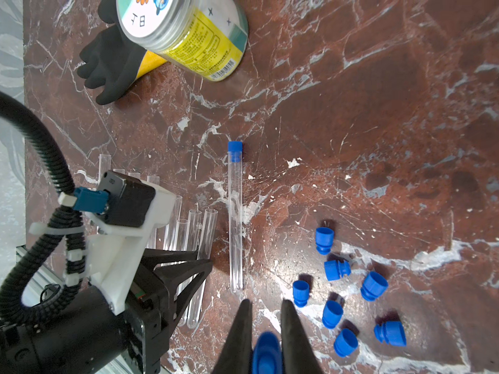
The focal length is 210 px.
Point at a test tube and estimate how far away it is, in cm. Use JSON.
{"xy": [235, 146], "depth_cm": 22.3}
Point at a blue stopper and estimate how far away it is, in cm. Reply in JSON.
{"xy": [375, 286], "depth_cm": 16.6}
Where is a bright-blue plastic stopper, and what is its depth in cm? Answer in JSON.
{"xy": [333, 309], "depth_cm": 18.6}
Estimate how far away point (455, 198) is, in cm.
15.3
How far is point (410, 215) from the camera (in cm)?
16.6
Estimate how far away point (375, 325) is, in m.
0.182
